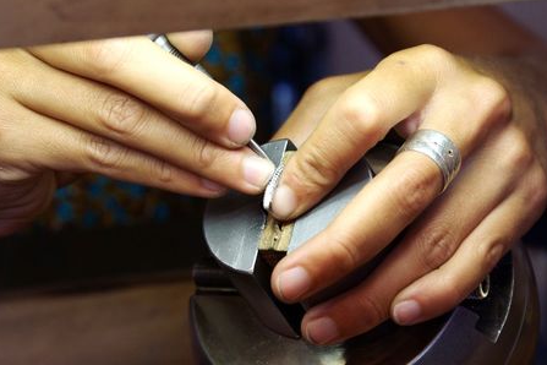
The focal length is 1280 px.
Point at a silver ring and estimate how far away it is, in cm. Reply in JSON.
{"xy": [436, 152], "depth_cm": 44.6}
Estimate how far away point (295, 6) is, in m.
0.303
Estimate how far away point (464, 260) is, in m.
0.460
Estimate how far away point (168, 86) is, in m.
0.441
